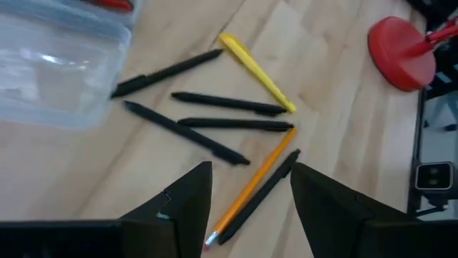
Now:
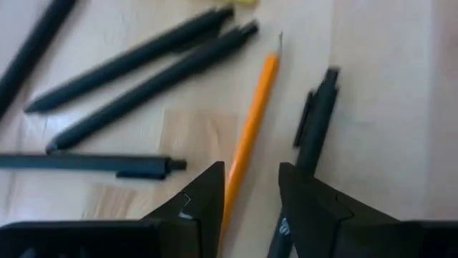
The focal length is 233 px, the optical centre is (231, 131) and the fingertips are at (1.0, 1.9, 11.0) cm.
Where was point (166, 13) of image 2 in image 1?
[254, 91]
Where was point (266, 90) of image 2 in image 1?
[284, 146]
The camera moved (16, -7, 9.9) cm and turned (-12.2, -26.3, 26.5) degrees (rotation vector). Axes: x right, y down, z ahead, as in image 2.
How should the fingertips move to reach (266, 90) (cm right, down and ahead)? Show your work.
In image 1: (284, 146)
Lens distortion: small
Corrected for the turn = (284, 146) rotated by (12.2, 26.3, -26.5) degrees = (408, 32)
Shift in x = 408 − 266 = 142 px
Pixels from centre = 408 − 231 = 177 px
Depth = (focal length × move right − pixels from centre × move ahead) ÷ shift = (233 × 16 − 177 × 9.9) ÷ 142 = (3728 − 1752.3) ÷ 142 = 1975.7 ÷ 142 = 13.9 cm
Right of the camera = (x − centre x) × depth ÷ focal length = (266 − 231) × 13.9 ÷ 233 = 2.1 cm
Down from the camera = (y − centre y) × depth ÷ focal length = (90 − 131) × 13.9 ÷ 233 = -2.4 cm
Offset = (right, down, depth) − fingertips = (2.1, -2.4, 13.9) − (1.0, 1.9, 11.0) = (1.1, -4.3, 2.9) cm
Between the fingers? no
